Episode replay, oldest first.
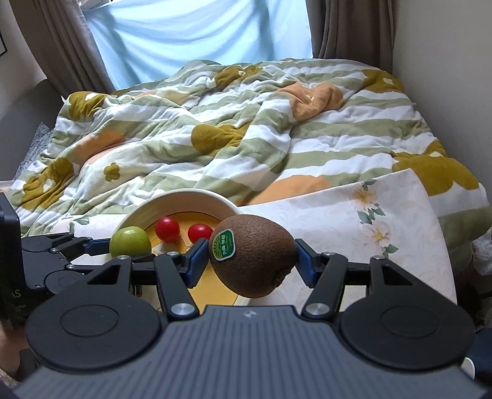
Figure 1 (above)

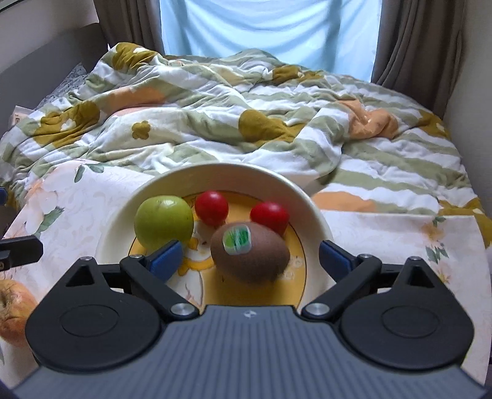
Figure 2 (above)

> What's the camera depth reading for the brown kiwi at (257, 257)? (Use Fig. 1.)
Around 11.2 cm
